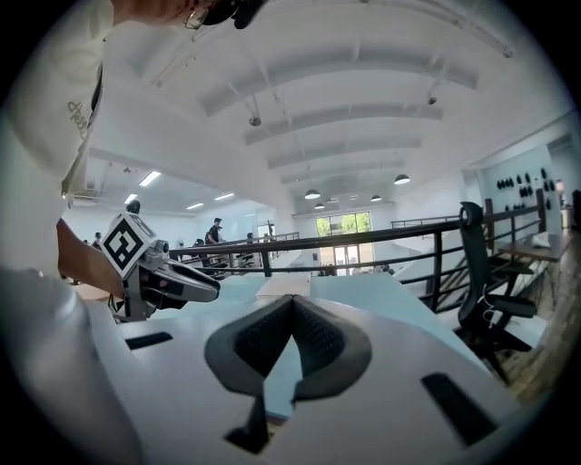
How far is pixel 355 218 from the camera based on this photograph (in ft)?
20.107

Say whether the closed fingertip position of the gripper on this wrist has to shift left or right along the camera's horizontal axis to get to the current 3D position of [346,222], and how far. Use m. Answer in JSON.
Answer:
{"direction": "right", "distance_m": 2.561}

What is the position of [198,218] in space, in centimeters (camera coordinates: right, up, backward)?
(-446.9, 56.3, -577.3)

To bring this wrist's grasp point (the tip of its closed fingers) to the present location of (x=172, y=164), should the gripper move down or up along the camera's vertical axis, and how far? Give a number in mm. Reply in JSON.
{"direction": "up", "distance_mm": 1044}

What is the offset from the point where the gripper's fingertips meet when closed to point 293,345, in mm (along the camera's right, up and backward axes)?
(11, -281, -223)

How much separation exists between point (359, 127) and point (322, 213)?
4.002m

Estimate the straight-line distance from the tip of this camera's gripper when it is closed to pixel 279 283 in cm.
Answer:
62.3

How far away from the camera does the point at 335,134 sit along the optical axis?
136.14 inches

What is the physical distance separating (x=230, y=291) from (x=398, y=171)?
705.6cm

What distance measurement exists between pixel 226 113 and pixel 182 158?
4.767 ft

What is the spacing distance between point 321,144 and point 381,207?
13.651 feet

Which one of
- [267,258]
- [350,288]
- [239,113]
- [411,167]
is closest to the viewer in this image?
[350,288]

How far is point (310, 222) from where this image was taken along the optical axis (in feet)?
22.135

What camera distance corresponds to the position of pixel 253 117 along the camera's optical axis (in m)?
1.743

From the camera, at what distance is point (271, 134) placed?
313.3 centimetres

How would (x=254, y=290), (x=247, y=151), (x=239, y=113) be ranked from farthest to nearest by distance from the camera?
1. (x=247, y=151)
2. (x=239, y=113)
3. (x=254, y=290)

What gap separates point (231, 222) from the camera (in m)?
5.544

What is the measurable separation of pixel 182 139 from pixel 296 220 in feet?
18.761

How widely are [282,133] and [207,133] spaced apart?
179.9 cm

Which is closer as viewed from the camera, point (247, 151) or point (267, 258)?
point (267, 258)

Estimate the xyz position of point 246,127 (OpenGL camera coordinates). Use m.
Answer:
(-1.149, 2.569, -2.872)

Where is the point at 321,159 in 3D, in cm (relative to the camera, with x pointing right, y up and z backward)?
(106.8, 257.9, -461.5)

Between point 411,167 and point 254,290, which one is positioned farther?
point 411,167

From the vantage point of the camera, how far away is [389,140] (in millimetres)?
3467

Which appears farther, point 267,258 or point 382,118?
point 382,118

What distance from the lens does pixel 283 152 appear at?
4.203 meters

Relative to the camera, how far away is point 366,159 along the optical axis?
454.6cm
